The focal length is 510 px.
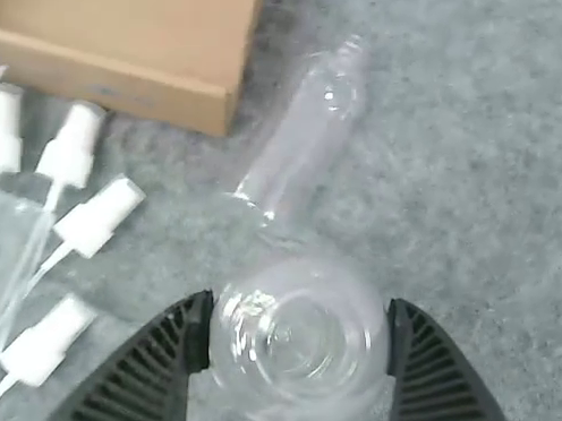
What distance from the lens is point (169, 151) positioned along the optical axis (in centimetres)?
27.9

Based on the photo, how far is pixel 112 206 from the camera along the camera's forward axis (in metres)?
0.256

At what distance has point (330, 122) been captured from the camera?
0.269 meters

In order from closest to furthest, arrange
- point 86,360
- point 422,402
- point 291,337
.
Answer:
point 422,402 < point 291,337 < point 86,360

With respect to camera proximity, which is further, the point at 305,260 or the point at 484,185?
the point at 484,185

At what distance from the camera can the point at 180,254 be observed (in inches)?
10.56

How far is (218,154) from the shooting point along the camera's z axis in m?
0.281

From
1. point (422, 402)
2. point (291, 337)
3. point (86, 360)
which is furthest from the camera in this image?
point (86, 360)

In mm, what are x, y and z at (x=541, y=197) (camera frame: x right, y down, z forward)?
(149, -7, 294)

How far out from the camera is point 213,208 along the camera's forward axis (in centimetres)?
27.5

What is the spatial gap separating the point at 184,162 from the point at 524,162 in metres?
0.194

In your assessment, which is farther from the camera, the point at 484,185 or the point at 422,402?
the point at 484,185

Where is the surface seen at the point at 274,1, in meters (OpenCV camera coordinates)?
(-0.004, -0.122, 0.305)

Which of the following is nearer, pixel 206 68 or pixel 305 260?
pixel 305 260

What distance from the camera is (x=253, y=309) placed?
4.96 inches

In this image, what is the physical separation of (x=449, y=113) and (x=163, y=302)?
193 mm

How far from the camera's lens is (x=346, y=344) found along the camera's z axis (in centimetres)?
12.4

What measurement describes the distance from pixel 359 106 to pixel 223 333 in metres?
0.184

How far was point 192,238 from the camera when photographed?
27.1cm

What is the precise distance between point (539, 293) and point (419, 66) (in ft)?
0.481

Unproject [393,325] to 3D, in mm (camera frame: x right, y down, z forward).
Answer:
(28, 28, 124)

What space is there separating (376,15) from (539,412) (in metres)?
0.242

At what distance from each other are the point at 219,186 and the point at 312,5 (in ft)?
0.404
